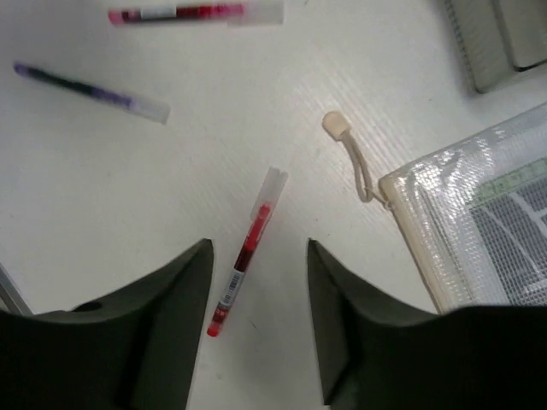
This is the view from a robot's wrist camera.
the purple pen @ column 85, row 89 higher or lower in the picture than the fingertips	higher
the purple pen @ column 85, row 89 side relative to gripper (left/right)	left
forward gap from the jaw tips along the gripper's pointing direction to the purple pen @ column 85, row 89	16.8 centimeters
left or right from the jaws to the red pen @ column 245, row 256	left
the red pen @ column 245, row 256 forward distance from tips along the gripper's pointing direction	5.3 centimeters
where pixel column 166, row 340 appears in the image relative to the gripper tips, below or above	below
